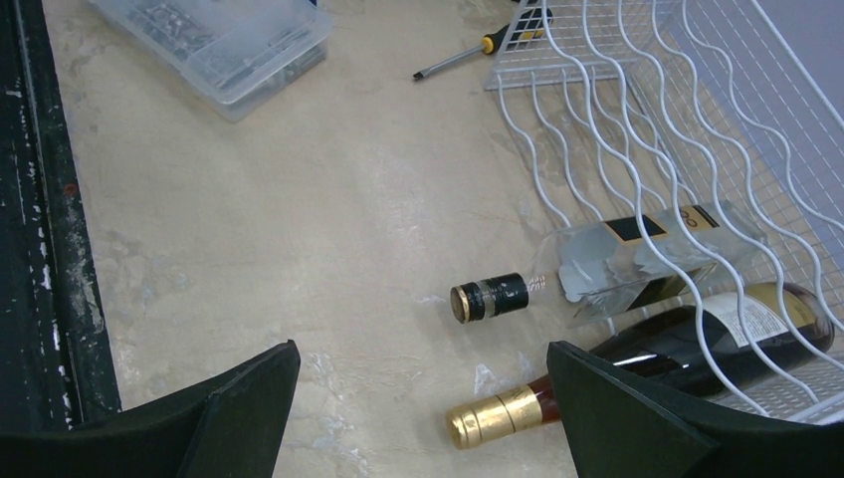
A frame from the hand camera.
Operator: Which way to the bottle near x=655, y=349 from the tool tip, left or right?
a. right
b. left
Robot: a
Operator: how far r the fingers from the gold foil cap near x=505, y=413
a. 124 millimetres
b. 182 millimetres
Robot: b
Operator: Along the approach axis only, how far from the fingertips to the bottle near x=655, y=349?
a. 345 millimetres
b. 186 millimetres
c. 642 millimetres
d. 100 millimetres
Robot: d
